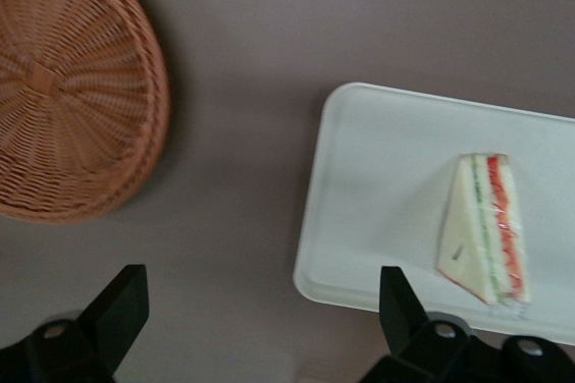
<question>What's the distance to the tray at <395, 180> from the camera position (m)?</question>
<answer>The tray at <395, 180> sits 0.429 m from the camera.</answer>
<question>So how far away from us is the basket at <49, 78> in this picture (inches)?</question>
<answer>The basket at <49, 78> appears at a camera distance of 16.3 in.</answer>
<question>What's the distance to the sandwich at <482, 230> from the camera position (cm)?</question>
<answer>The camera sees the sandwich at <482, 230> at a depth of 36.8 cm.</answer>
